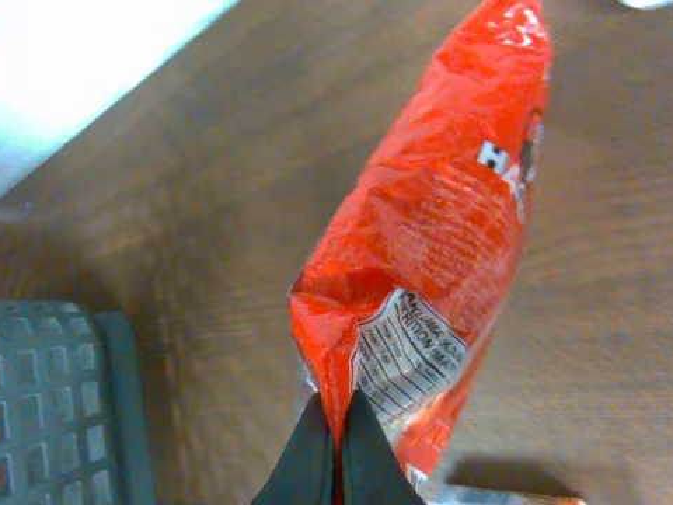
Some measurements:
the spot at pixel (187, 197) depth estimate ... 38.7 cm
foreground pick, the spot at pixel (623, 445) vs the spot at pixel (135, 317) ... the spot at pixel (623, 445)
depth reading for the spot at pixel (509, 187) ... 11.9 cm
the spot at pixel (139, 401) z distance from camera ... 42.1 cm
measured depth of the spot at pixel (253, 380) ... 33.8 cm
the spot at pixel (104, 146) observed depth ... 47.3 cm
